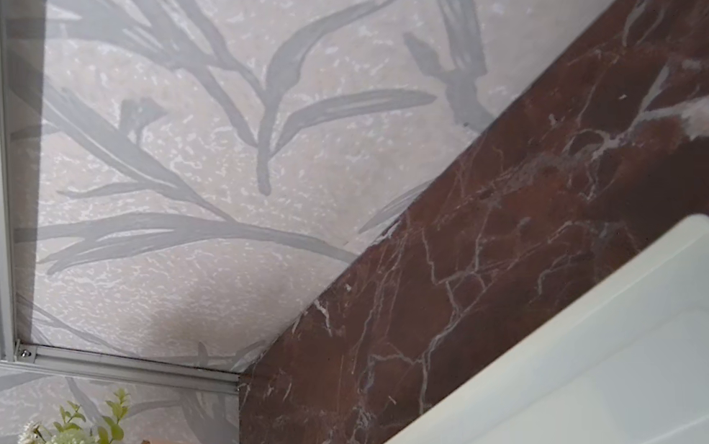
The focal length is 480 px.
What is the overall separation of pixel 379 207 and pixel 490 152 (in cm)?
13.1

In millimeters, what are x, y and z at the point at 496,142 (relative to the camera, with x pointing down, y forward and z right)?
(-53, 429, 100)

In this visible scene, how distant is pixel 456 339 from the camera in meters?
0.411

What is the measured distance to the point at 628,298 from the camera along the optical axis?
0.224 meters

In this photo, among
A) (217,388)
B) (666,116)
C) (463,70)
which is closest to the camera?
(666,116)

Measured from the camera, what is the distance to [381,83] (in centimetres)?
42.3

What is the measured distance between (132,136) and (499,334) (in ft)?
1.090

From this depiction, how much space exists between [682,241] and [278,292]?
1.586 feet

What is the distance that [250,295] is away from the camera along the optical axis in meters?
0.635

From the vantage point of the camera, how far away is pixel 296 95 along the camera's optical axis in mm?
415

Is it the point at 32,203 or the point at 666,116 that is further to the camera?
the point at 32,203

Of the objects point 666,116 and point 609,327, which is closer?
point 609,327

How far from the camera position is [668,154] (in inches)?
12.73

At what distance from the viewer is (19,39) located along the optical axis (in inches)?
12.78

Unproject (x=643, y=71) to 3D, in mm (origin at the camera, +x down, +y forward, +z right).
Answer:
(-76, 348, 155)

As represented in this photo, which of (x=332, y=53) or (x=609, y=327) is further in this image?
(x=332, y=53)

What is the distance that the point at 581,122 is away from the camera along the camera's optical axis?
14.71 inches

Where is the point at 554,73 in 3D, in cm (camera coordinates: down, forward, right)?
(-9.1, 40.1, 12.8)

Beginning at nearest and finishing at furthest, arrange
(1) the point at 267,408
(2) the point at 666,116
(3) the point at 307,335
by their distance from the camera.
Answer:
(2) the point at 666,116 → (3) the point at 307,335 → (1) the point at 267,408

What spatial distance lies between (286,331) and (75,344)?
0.347 meters

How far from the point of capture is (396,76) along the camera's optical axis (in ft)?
1.374

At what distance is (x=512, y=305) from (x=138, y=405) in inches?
24.54

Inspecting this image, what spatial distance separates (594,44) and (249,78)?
0.229 metres
